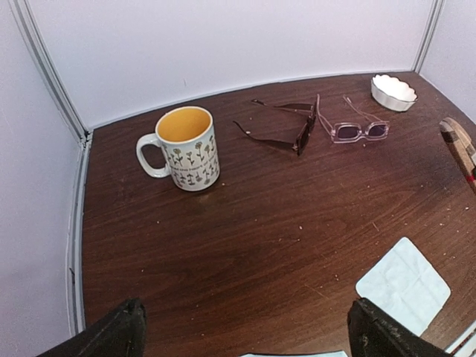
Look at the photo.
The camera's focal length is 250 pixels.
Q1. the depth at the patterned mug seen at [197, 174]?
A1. 39.1 centimeters

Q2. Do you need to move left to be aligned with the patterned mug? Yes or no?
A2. Yes

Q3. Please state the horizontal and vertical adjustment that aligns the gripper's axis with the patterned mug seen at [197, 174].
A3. Left: 7.9 centimeters, down: 5.7 centimeters

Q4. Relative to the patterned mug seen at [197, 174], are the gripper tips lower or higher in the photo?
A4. Lower

